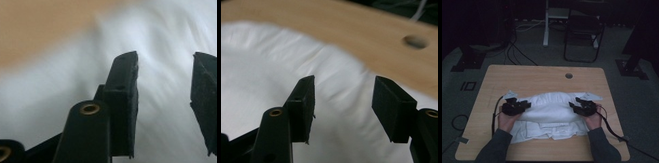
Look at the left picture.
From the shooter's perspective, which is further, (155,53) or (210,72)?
(155,53)

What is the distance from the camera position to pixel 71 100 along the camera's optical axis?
0.666 ft

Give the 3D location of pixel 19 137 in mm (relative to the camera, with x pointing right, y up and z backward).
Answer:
(-62, -40, -181)

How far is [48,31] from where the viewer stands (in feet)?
0.77

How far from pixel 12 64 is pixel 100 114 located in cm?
16.0

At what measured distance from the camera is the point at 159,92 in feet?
0.72

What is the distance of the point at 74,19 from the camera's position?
25.1cm

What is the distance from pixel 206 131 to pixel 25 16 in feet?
0.69

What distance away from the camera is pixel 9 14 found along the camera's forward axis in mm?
237

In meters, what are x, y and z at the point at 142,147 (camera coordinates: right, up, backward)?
(0.028, -0.053, -0.190)

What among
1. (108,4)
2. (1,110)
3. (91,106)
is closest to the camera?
(91,106)

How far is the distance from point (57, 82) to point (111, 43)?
68 mm

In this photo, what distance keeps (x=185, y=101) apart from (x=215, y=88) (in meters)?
0.15

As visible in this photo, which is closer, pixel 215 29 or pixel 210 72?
pixel 210 72

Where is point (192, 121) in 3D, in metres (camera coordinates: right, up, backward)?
(0.077, -0.037, -0.208)

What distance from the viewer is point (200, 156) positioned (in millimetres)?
192

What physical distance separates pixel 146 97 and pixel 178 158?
0.06 metres

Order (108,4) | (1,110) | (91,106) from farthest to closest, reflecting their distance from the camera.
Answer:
(108,4) > (1,110) > (91,106)

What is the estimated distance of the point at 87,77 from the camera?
8.56 inches

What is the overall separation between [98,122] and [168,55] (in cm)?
19.2

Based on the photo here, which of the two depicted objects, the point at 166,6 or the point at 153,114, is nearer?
the point at 153,114

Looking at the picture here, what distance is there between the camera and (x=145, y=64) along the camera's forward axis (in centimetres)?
23.4

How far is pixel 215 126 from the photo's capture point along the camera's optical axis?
0.07 metres
